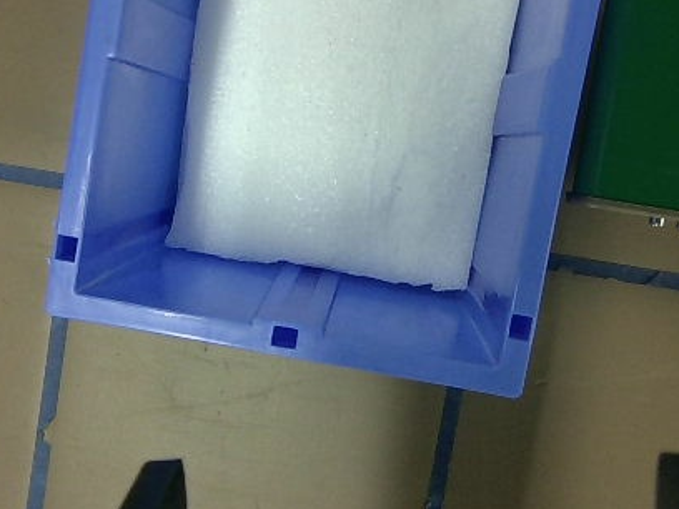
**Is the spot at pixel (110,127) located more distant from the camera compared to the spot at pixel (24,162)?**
no

